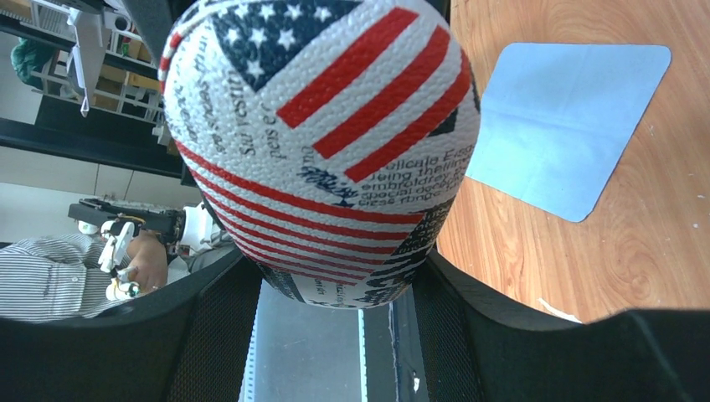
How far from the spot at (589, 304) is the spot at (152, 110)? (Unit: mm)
About 4851 millimeters

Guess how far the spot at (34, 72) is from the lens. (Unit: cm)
About 392.0 centimeters

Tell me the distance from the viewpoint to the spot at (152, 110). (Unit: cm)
About 424.1 centimeters

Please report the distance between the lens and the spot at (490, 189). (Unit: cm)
About 33.9 centimeters

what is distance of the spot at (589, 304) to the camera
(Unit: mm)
About 256 millimeters

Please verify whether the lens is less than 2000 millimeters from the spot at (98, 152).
No

